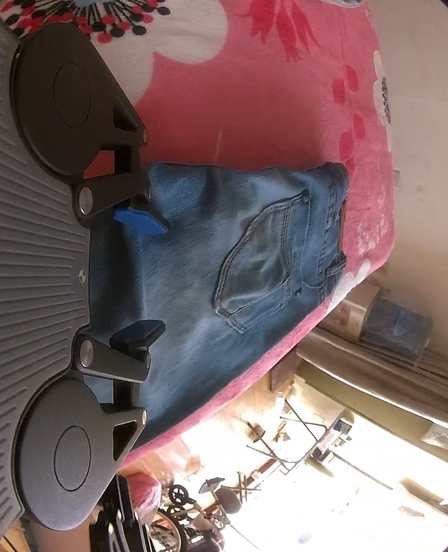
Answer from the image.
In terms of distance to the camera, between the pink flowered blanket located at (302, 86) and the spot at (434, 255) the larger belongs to the spot at (434, 255).
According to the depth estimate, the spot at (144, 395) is 204 millimetres from the camera.
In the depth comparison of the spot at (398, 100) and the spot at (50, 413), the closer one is the spot at (50, 413).
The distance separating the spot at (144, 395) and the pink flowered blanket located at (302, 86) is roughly 358 millimetres.
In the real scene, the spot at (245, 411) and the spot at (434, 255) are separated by 1373 millimetres, point to point.
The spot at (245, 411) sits 1416 millimetres from the camera.
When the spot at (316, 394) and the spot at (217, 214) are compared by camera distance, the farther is the spot at (316, 394).
